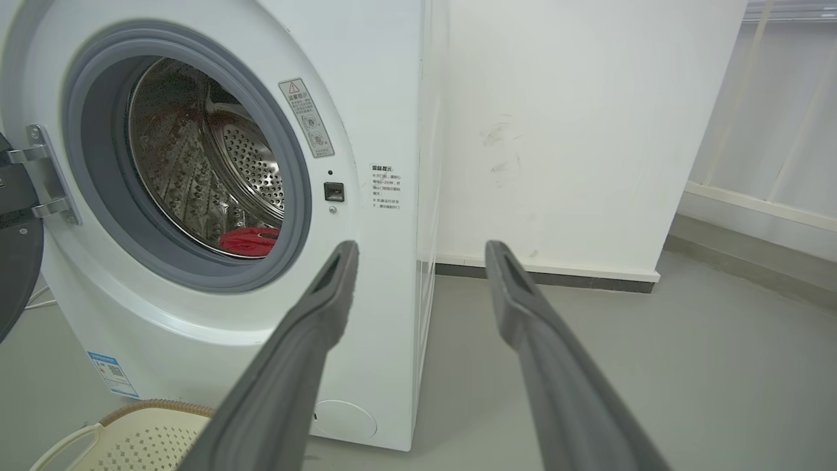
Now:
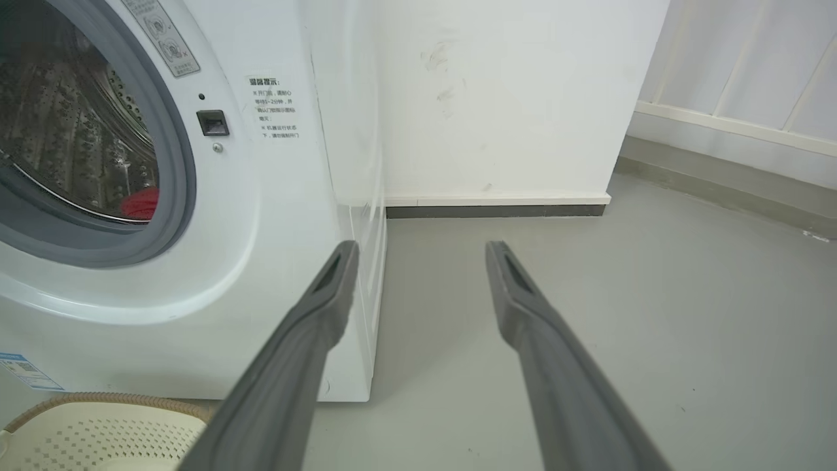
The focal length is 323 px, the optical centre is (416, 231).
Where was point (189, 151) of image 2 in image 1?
[309, 209]
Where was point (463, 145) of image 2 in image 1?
[513, 213]
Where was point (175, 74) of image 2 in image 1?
[315, 155]
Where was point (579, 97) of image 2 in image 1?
[628, 178]
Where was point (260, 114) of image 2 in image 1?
[374, 190]
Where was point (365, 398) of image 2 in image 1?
[407, 447]
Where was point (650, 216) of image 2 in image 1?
[702, 298]
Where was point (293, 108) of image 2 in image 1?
[399, 188]
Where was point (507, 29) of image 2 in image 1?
[561, 116]
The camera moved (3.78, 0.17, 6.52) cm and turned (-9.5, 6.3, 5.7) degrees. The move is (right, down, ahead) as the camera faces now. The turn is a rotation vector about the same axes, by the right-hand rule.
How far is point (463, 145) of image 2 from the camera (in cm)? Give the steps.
Match in image 1: (513, 213)
Lens distortion: small
Corrected for the turn = (513, 213) rotated by (9.5, -6.3, -5.7) degrees = (472, 152)
Shift in x = 472 − 463 = 9 px, too small to triangulate
Depth ≈ 90.1 cm
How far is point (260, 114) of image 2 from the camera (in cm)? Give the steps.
Match in image 1: (374, 190)
Lens distortion: small
Corrected for the turn = (374, 190) rotated by (9.5, -6.3, -5.7) degrees = (328, 139)
Shift in x = 328 − 260 = 68 px
Pixels from centre = 328 − 416 = -88 px
Depth = (focal length × move right − pixels from centre × move ahead) / shift = (323 × 3.78 − (-88) × 6.52) / 68 = (1220.94 − (-573.76)) / 68 = 1794.7 / 68 = 26.4 cm
